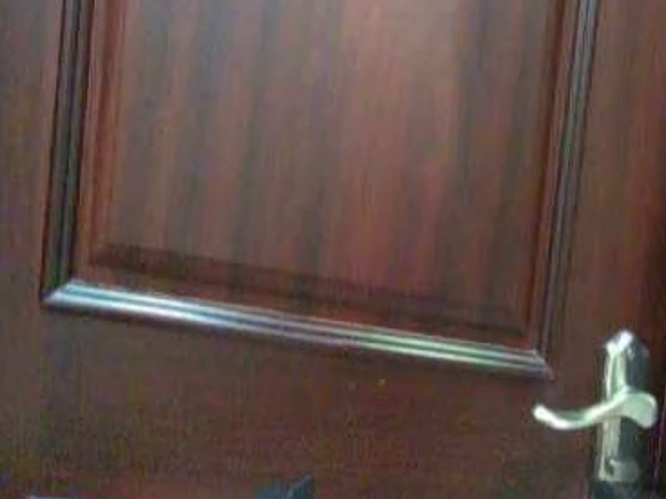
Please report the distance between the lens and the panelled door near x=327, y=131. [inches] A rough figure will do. 21 in
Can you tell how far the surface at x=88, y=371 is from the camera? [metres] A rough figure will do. 0.53 m
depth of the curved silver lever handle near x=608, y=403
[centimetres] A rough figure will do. 49 cm
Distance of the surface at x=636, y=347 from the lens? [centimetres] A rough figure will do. 53 cm
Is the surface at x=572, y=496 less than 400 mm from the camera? no
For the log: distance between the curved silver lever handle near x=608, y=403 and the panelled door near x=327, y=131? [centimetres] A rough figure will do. 31 cm
